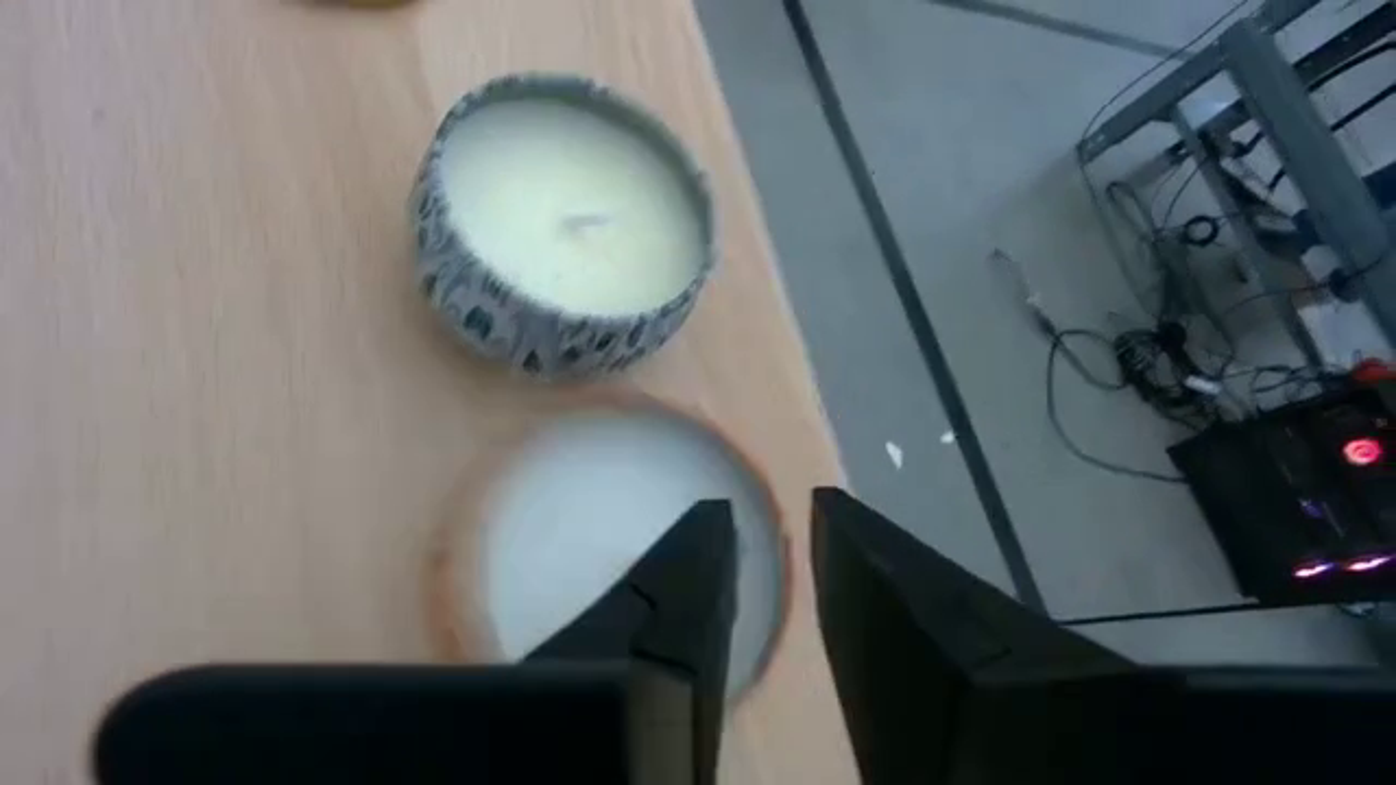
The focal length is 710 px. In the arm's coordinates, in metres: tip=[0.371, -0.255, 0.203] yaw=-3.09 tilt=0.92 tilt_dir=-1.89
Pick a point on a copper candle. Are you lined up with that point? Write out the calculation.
Copper candle: at (600, 548)
Where the gripper would land if lowered straight down: (646, 584)
Offset right in the picture ≈ -0.011 m
Offset up in the picture ≈ 0.007 m
Picture right, in the arm's axes = (cos(yaw), sin(yaw)) = (cos(-3.09), sin(-3.09)) = (-0.999, -0.052)
Picture up, in the arm's axes = (-sin(yaw), cos(yaw)) = (0.052, -0.999)
Move = offset right × picture right + offset up × picture up = -0.011 × (-0.999, -0.052) + 0.007 × (0.052, -0.999) = (0.011, -0.006) m
Goal = tip + move = (0.371, -0.255) + (0.011, -0.006) = (0.382, -0.261) m
Length of the move = √(0.011² + (-0.006)²) = 0.013 m
Lined up (within 0.02 m)? 0.013 < 0.02, so yes
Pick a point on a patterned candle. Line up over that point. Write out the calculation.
Patterned candle: at (563, 225)
Where the gripper would land if lowered straight down: (646, 584)
Offset right in the picture ≈ -0.033 m
Offset up in the picture ≈ 0.061 m
Picture right, in the arm's axes = (cos(yaw), sin(yaw)) = (cos(-3.09), sin(-3.09)) = (-0.999, -0.052)
Picture up, in the arm's axes = (-sin(yaw), cos(yaw)) = (0.052, -0.999)
Move = offset right × picture right + offset up × picture up = -0.033 × (-0.999, -0.052) + 0.061 × (0.052, -0.999) = (0.036, -0.059) m
Goal = tip + move = (0.371, -0.255) + (0.036, -0.059) = (0.407, -0.314) m
Length of the move = √(0.036² + (-0.059)²) = 0.069 m
Lined up to begin with (within 0.02 m)? 0.069 ≥ 0.02, so no
